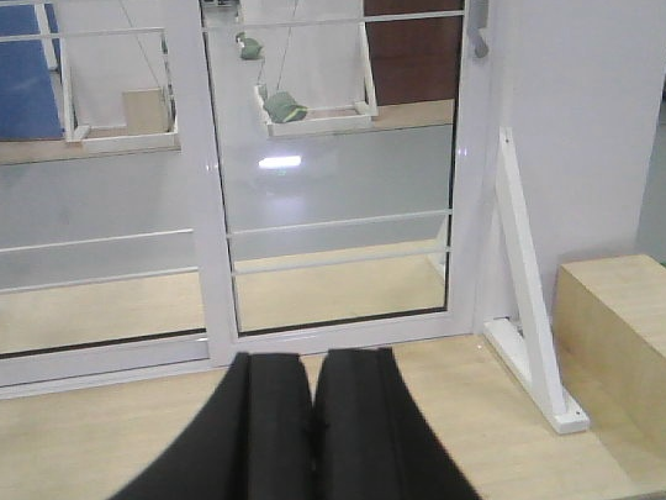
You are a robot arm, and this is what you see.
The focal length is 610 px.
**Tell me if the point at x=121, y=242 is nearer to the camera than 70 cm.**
No.

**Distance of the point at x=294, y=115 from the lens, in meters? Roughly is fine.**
1.39

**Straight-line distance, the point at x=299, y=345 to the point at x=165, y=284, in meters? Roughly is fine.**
0.38

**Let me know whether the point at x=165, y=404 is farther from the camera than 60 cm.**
Yes.

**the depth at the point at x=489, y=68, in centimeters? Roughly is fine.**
141

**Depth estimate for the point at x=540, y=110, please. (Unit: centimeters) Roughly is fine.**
148

